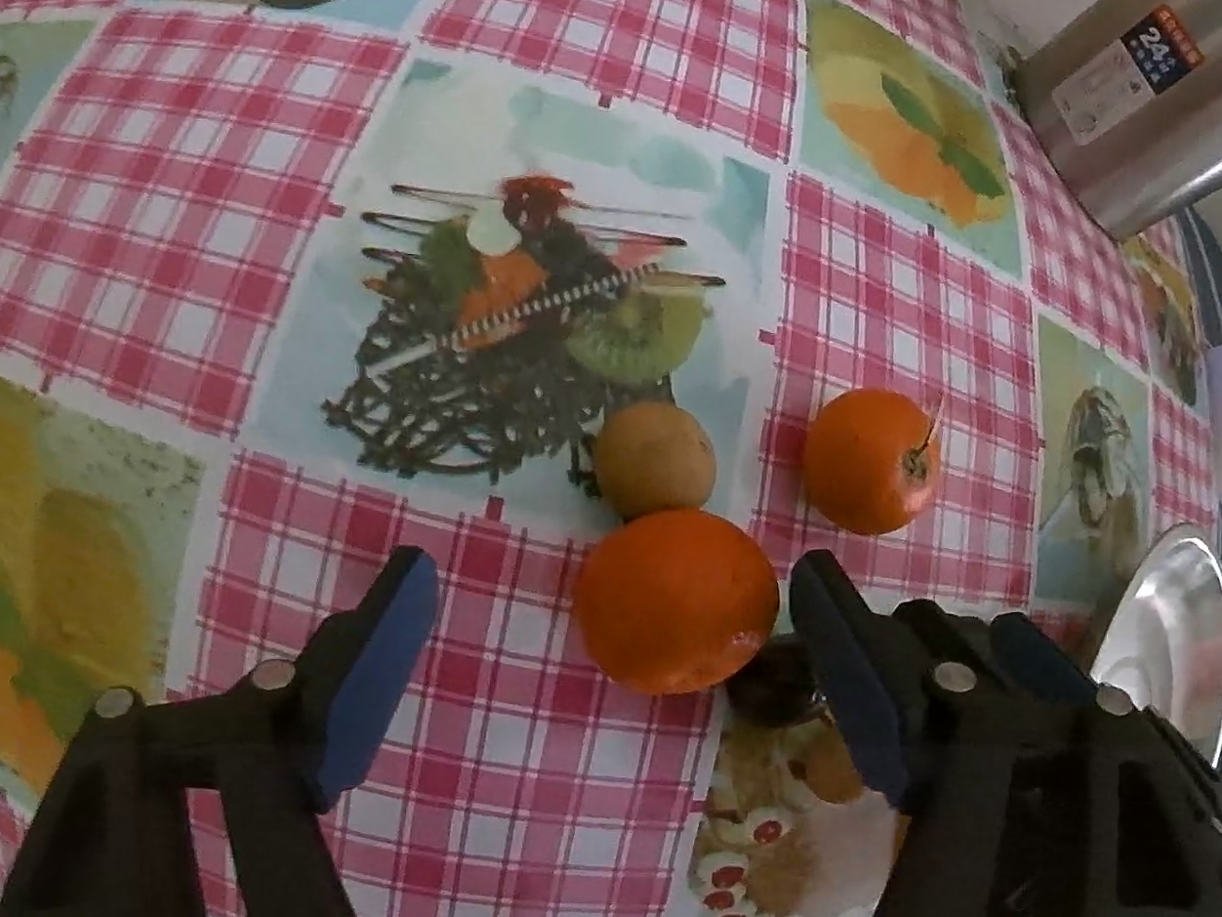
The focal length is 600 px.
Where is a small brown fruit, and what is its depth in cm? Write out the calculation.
Position in the image: (656, 459)
Edges: (593, 468), (713, 447)
Size in pixels = √((713 - 593)² + (468 - 447)²) = 122 px
Physical size ≈ 2.5 cm
Depth = focal length · physical size / size in pixels = 600 · 2.5 / 122 = 12.3 cm
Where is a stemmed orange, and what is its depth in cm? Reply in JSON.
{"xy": [874, 461], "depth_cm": 12.5}
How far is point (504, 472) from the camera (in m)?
0.131
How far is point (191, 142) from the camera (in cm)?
12.5
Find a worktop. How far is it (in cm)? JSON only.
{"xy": [600, 0], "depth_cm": 17.1}
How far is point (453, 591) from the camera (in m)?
0.121
